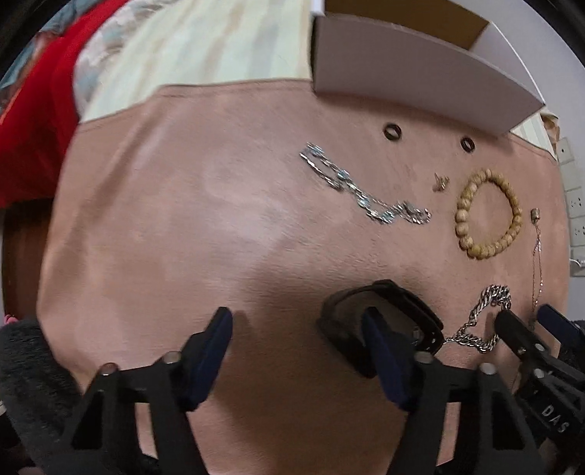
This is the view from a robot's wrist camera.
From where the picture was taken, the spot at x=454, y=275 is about 0.129 meters away.
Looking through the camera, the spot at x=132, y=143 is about 0.143 meters away.
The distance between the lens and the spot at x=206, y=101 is 0.149 meters.
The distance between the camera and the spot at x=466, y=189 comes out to 0.133 meters.
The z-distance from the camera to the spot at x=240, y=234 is 0.135 meters.
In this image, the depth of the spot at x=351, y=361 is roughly 0.109 meters.
